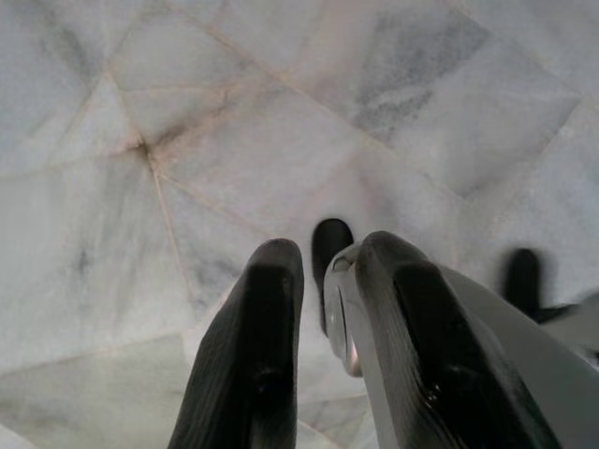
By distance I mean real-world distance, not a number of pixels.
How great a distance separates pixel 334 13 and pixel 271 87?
0.530 ft

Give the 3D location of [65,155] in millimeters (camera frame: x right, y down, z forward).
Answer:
(-405, -119, 646)

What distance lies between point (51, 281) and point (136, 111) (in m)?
0.33

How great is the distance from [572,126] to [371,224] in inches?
14.96

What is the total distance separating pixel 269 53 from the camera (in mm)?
635

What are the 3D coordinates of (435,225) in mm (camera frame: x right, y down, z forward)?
(225, 1, 645)

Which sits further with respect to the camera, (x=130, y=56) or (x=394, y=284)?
(x=130, y=56)

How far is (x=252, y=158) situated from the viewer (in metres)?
0.64

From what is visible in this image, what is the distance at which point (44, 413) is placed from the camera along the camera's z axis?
659mm

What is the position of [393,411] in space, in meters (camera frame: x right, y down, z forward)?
(0.018, 0.036, 0.074)

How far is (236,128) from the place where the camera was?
640 millimetres

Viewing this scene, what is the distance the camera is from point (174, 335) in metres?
0.65

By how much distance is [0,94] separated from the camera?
2.120 feet

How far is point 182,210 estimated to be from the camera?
64.4cm

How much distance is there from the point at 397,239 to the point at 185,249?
593 mm

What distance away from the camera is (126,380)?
2.149 ft

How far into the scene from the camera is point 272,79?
0.64 meters

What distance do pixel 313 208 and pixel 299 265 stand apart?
21.59 inches

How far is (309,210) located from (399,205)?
0.498ft

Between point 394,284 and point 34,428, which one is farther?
point 34,428
